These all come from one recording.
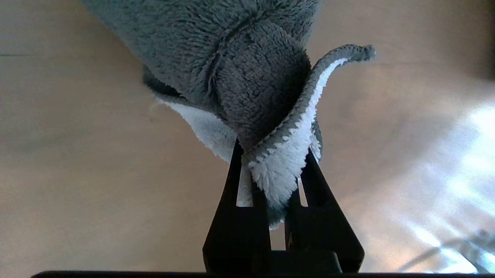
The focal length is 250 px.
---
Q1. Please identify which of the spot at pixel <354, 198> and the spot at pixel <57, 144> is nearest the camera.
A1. the spot at pixel <57, 144>

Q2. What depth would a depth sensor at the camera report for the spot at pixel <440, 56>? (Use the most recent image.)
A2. about 0.301 m

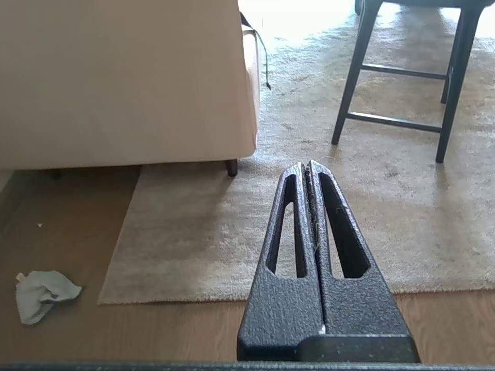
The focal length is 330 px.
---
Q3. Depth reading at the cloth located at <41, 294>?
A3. about 0.920 m

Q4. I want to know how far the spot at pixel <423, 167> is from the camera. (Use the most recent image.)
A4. about 1.089 m

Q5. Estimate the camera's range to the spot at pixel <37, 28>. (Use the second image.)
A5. about 0.753 m

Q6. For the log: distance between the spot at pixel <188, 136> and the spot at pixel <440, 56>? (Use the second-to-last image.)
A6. about 0.313 m

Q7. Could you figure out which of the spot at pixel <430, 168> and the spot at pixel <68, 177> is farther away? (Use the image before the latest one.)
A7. the spot at pixel <430, 168>

